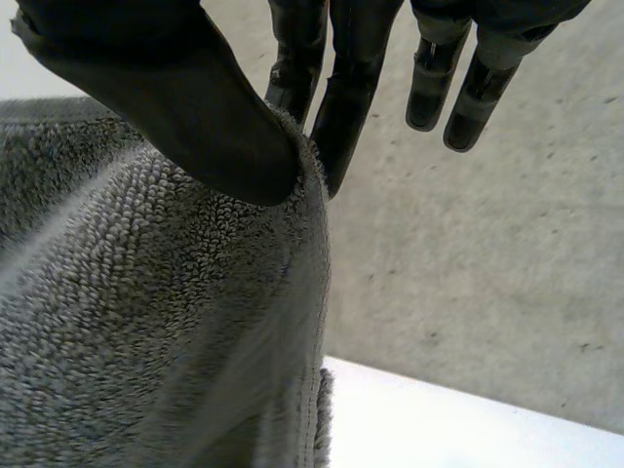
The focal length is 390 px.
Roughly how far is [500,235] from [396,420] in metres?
0.304

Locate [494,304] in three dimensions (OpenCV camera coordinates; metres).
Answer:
(0.280, 0.111, 0.576)

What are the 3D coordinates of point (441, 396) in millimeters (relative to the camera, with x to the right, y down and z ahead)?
(199, 249, 573)

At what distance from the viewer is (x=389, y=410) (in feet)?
1.705

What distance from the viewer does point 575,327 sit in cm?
53.3

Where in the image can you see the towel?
[147,323]

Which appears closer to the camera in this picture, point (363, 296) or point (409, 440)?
point (409, 440)

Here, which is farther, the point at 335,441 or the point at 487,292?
the point at 487,292

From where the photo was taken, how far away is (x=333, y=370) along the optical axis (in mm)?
628

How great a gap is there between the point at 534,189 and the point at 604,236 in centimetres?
10.7

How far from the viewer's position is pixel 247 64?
70.1 centimetres

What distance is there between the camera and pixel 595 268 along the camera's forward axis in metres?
0.522

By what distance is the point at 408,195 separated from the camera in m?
0.626

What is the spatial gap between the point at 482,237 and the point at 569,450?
11.37 inches

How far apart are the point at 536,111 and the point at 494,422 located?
0.438 meters

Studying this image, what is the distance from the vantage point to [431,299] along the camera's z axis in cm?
61.4

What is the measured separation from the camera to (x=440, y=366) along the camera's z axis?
2.002 ft

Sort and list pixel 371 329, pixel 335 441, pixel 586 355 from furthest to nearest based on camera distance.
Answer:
pixel 371 329 > pixel 586 355 > pixel 335 441
